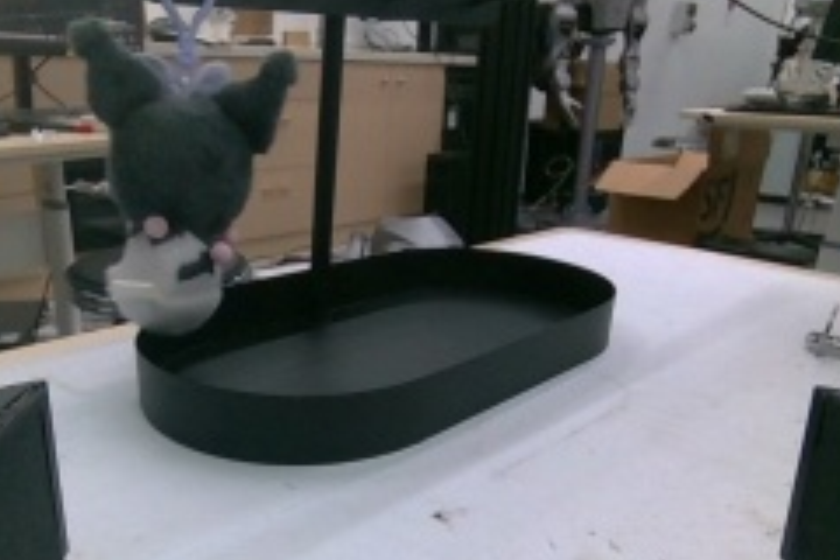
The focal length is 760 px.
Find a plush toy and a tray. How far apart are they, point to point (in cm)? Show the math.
Plush toy: pixel (190, 120), depth ≈ 33.4 cm
Tray: pixel (348, 355), depth ≈ 41.4 cm
Offset across the image ≈ 12.3 cm
Depth offset = 41.4 − 33.4 = 8.0 cm
Distance = √(offset across the image² + depth offset²) = √(12.3² + 8.0²) = 14.7 cm
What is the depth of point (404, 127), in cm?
339.0
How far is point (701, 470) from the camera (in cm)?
30.3
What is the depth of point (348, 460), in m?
0.305
